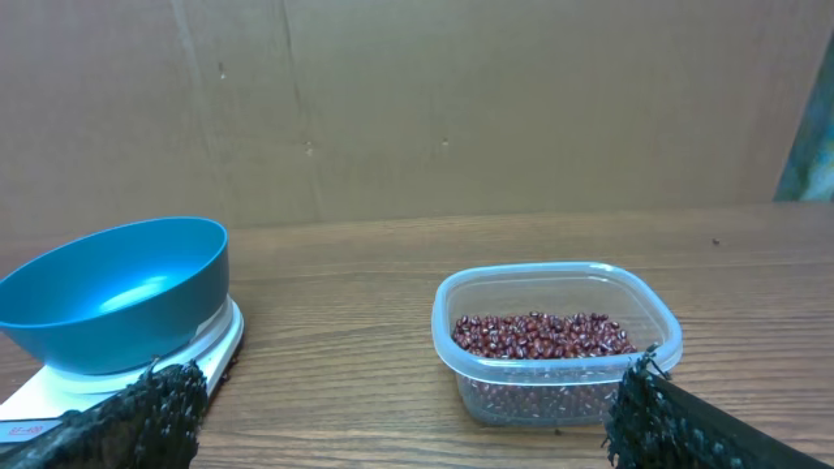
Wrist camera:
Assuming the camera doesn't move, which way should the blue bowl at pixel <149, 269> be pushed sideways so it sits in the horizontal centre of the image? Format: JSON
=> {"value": "right"}
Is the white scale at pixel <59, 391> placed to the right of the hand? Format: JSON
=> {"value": false}
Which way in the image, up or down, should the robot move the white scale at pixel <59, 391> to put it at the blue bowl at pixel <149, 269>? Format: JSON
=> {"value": "up"}
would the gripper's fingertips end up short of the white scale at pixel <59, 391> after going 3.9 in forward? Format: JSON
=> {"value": true}
